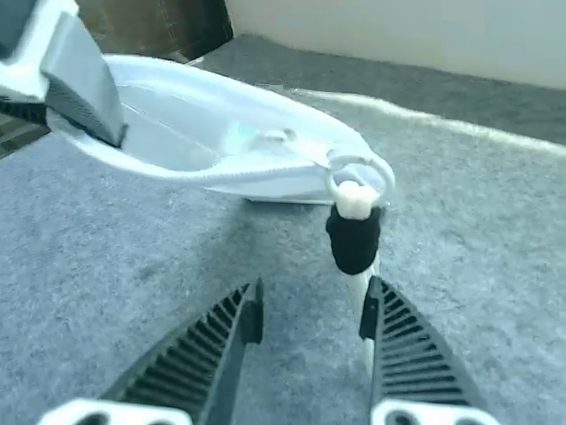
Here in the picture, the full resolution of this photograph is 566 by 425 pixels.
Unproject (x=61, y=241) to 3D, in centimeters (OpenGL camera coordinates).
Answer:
(-21.0, -2.6, -36.3)

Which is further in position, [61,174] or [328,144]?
[61,174]

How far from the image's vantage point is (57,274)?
0.331m

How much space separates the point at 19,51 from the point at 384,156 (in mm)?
294

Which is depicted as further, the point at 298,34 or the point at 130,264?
the point at 298,34

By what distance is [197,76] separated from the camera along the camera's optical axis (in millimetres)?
156

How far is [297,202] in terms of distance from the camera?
13.27 inches

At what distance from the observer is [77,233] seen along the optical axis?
367 mm

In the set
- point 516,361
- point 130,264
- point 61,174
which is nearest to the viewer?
point 516,361

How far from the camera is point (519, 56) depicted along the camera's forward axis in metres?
0.400

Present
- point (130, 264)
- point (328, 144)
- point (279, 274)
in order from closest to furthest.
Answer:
1. point (328, 144)
2. point (279, 274)
3. point (130, 264)

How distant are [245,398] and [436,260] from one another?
0.147 m

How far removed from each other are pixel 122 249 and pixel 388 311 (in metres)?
0.284

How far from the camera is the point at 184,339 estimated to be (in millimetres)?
97

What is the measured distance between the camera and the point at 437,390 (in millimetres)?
82

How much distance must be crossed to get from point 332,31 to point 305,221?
0.349 meters

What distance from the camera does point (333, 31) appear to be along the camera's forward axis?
54.8 centimetres

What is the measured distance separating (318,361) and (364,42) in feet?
1.419

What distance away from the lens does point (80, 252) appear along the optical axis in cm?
34.6

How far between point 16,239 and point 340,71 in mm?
407

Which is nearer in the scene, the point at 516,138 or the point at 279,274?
the point at 279,274

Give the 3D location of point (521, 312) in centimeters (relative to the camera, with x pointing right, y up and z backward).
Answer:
(12.9, -5.7, -22.7)

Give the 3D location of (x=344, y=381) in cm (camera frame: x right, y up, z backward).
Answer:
(2.8, -9.2, -21.8)
